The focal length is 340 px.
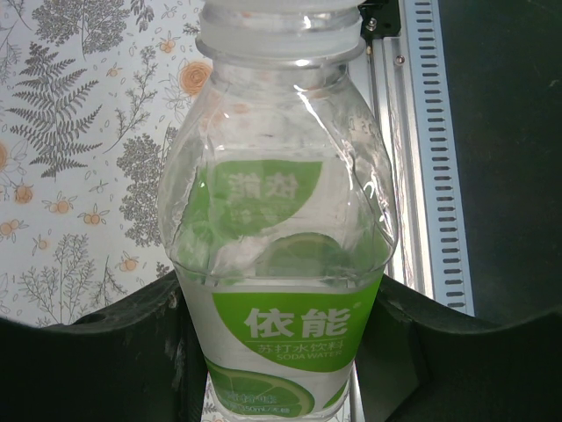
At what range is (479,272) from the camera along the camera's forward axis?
0.358m

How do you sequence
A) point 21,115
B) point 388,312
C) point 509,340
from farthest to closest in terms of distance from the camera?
point 21,115
point 388,312
point 509,340

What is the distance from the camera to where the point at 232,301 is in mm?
80

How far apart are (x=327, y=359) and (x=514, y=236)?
1.180 ft

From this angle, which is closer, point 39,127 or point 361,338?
point 361,338

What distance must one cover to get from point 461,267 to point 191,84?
0.350m

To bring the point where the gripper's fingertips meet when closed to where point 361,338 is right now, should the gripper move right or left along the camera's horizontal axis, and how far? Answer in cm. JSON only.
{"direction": "right", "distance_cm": 2.4}

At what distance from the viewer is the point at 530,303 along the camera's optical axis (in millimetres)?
355

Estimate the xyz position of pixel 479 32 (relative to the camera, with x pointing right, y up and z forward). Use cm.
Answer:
(23.6, 21.0, 39.7)

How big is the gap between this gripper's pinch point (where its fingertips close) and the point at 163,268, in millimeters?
236

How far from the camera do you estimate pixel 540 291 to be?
35.7cm

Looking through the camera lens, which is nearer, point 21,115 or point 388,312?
point 388,312

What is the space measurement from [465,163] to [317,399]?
0.346 m

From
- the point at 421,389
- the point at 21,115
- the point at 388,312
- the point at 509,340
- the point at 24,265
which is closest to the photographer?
the point at 509,340

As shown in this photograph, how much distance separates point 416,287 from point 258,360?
0.302 m

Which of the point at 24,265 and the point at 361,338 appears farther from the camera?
the point at 24,265

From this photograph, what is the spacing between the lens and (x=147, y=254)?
35.2cm

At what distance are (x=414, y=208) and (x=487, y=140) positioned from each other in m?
0.117

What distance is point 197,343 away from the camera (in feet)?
0.355

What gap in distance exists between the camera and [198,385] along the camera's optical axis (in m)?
0.111

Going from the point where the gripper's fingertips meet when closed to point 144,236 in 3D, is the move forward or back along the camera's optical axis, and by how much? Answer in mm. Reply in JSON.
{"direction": "forward", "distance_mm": 205}

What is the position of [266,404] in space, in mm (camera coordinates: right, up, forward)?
(-4, -63, 111)

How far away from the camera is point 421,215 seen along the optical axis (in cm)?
36.5

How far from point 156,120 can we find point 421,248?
0.315m

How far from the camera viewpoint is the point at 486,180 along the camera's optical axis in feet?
1.222

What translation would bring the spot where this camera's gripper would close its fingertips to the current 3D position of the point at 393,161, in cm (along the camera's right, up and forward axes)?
(12.5, 7.4, 22.4)

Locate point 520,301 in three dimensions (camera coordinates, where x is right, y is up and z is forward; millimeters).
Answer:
(253, -93, 355)
